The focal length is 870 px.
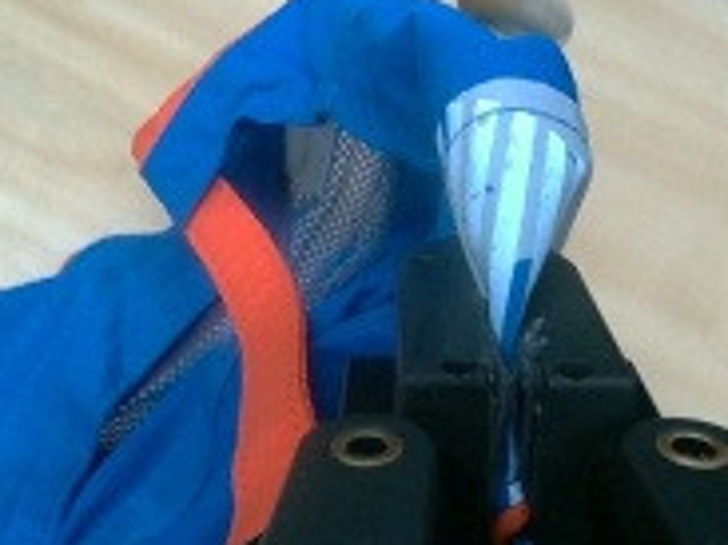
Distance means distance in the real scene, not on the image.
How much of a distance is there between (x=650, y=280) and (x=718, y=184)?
0.06 metres

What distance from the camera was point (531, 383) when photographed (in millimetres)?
82

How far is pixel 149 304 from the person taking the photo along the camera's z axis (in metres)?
0.21

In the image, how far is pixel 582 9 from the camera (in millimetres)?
373

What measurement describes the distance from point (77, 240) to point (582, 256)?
0.529 feet

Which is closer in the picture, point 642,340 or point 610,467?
point 610,467

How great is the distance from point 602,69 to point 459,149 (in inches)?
10.29

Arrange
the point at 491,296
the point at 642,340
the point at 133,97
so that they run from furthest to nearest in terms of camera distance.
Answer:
the point at 133,97 > the point at 642,340 > the point at 491,296

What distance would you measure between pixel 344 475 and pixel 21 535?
15.6 cm

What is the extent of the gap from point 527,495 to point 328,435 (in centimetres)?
2.1

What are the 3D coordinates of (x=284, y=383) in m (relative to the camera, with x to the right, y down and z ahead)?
(-0.013, 0.018, 0.139)

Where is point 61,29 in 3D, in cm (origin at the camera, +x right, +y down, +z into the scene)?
(-11.2, -9.0, 32.5)

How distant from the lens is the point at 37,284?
25.0cm

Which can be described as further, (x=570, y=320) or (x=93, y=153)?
(x=93, y=153)

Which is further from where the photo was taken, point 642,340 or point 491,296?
point 642,340

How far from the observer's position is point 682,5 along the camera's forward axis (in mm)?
383

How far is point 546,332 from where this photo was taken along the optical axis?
0.09 metres

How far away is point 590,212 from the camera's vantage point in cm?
29.9

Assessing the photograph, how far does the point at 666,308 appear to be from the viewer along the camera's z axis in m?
0.28

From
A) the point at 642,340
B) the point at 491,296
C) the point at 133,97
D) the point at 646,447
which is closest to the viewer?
the point at 646,447

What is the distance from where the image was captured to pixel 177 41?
329mm

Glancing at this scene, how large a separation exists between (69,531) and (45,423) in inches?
1.09

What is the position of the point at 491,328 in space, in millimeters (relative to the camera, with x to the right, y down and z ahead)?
(13, 6, 90)
